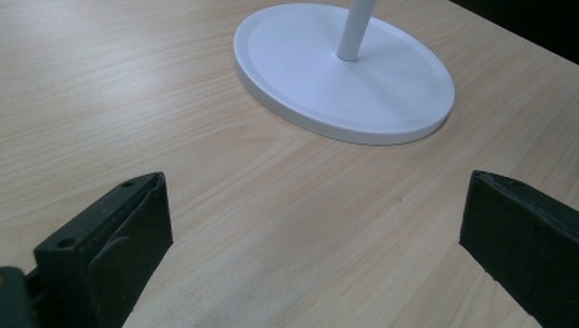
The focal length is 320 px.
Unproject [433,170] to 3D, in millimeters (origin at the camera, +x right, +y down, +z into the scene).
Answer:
(106, 5, 236)

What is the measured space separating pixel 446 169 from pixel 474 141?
53mm

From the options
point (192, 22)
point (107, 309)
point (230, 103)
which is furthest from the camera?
point (192, 22)

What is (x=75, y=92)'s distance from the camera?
8.69 inches

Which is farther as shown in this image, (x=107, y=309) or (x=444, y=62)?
(x=444, y=62)

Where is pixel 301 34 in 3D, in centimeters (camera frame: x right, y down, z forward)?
(1.1, -12.7, 31.0)

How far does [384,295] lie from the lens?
168 millimetres

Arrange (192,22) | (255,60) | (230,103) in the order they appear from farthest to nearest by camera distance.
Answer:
(192,22) → (255,60) → (230,103)

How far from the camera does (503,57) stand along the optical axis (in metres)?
0.39

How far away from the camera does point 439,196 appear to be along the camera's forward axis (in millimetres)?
220

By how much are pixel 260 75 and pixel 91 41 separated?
0.15 meters

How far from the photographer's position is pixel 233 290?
15.5 cm

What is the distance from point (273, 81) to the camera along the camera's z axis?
25.2 cm

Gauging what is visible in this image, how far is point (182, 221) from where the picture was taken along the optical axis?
173 millimetres

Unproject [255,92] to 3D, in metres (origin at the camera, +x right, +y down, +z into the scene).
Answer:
(-0.027, -0.055, 0.248)

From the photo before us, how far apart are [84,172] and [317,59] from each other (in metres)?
0.20

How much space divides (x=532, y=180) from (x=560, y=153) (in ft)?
0.20

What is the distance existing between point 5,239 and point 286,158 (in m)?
0.16

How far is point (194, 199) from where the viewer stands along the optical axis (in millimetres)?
184

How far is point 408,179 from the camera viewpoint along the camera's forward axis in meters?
0.23

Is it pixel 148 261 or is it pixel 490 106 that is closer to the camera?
pixel 148 261

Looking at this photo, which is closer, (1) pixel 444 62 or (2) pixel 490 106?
(2) pixel 490 106

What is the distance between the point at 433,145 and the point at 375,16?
8.69 inches
